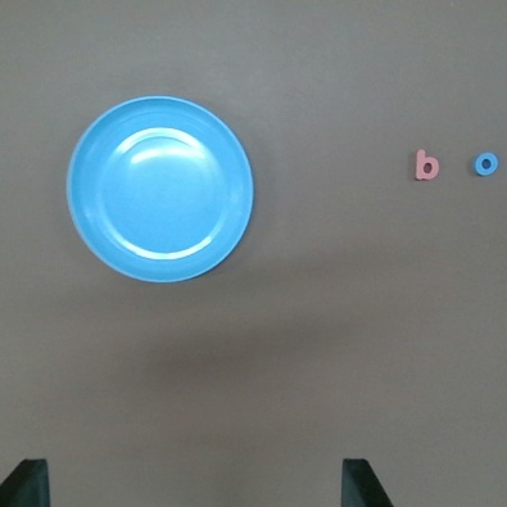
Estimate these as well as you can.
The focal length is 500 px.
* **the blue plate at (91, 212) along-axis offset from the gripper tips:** 39.0 cm
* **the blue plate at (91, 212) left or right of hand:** left
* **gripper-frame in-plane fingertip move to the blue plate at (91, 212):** left by 14.0 cm and up by 10.4 cm
